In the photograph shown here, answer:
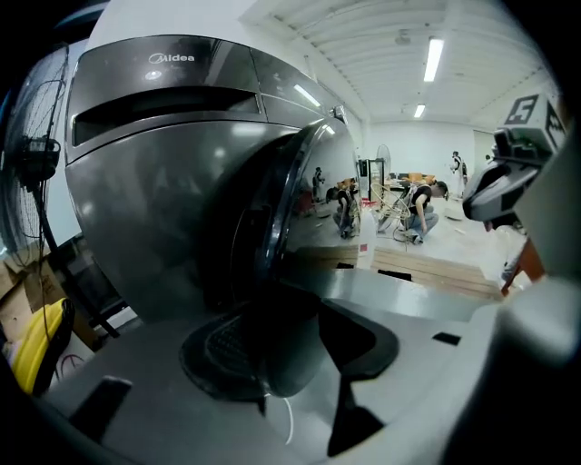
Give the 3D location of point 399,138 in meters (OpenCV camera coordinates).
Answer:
(4.141, -3.526, 3.714)

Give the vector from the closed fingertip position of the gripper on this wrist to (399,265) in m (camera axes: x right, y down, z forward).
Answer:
(0.901, 0.226, 0.826)

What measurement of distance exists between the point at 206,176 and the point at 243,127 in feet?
0.227

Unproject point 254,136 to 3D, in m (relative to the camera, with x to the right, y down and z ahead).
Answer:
(-0.040, -0.110, 0.136)

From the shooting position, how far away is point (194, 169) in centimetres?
10.1

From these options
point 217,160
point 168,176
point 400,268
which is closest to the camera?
point 168,176

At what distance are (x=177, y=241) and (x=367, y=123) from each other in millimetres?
6419

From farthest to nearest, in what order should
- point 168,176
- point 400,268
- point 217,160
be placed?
point 400,268, point 217,160, point 168,176

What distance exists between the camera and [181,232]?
0.341ft

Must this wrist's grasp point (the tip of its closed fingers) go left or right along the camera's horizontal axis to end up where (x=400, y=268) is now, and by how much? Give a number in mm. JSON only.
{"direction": "right", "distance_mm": 882}

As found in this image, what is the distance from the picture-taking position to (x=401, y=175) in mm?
4051

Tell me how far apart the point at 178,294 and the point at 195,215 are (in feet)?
0.264

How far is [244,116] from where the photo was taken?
0.120m

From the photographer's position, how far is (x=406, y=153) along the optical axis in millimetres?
3739

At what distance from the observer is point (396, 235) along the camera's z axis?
1.664 m

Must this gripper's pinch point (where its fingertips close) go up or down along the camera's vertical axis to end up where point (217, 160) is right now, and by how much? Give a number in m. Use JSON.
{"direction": "up", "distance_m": 0.123}

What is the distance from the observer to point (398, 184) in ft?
12.584

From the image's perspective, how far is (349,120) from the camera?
2.929 meters

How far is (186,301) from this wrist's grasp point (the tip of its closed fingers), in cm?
12.0

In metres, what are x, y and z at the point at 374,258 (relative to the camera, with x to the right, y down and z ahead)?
(0.754, 0.236, 1.096)

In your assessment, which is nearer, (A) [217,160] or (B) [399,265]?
(A) [217,160]

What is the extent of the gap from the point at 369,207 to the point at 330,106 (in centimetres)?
111.7

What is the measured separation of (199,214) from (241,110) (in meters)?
0.122

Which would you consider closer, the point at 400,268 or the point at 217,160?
the point at 217,160

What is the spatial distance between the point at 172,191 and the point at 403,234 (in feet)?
7.688

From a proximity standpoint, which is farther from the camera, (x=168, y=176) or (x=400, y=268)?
(x=400, y=268)

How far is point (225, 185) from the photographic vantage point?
0.127 meters
